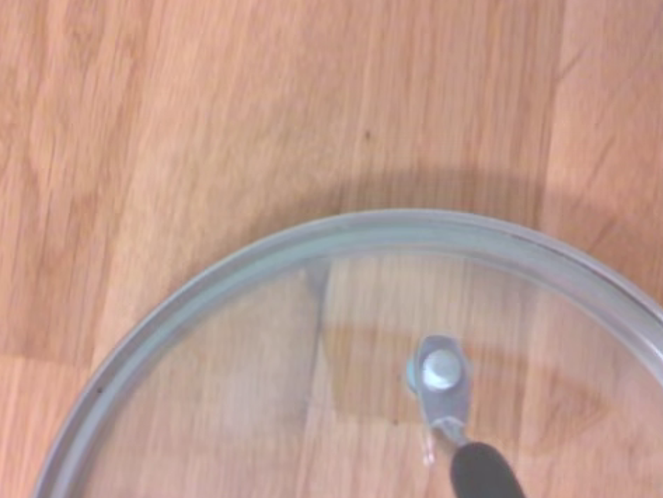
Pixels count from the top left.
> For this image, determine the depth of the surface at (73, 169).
about 195 mm
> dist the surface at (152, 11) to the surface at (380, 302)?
about 90 mm
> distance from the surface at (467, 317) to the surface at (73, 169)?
about 99 mm
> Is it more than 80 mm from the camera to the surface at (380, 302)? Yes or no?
yes
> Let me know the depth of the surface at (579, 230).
about 212 mm
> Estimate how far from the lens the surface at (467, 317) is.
about 201 mm
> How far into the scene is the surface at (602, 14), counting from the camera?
about 227 mm
